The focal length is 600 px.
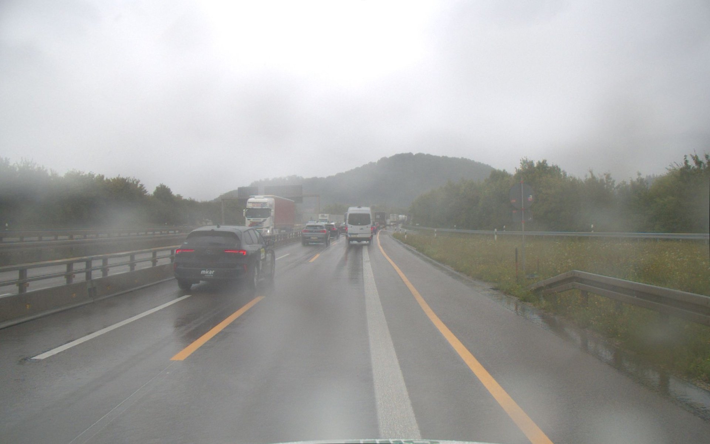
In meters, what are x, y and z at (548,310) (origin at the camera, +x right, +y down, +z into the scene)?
(3.54, 1.66, 11.24)

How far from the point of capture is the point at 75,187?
77.6 m

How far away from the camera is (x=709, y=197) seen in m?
39.2

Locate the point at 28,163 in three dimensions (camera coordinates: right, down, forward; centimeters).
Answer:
(-3900, -611, 7008)

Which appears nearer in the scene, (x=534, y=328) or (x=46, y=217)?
(x=534, y=328)

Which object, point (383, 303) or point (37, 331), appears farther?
point (383, 303)

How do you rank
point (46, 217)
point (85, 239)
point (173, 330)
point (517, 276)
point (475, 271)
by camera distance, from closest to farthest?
point (173, 330)
point (517, 276)
point (475, 271)
point (85, 239)
point (46, 217)

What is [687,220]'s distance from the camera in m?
41.6

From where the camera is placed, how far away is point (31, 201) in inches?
2718

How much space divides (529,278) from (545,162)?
6009 centimetres

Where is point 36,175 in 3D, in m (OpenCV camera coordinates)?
(-38.02, -4.84, 70.07)

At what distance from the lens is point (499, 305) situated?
1173 cm

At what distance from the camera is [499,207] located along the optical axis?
76723mm

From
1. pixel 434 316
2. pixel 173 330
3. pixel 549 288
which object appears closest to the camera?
pixel 434 316

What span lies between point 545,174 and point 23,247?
55285 mm

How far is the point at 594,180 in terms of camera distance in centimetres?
5380

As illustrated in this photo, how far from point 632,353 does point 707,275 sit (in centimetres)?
919

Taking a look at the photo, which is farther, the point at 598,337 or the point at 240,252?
the point at 240,252

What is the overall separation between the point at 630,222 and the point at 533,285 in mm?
38545

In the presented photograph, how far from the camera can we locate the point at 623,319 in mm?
8114

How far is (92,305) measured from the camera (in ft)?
36.9

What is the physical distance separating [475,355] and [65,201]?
257 ft

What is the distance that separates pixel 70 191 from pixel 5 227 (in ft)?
52.1
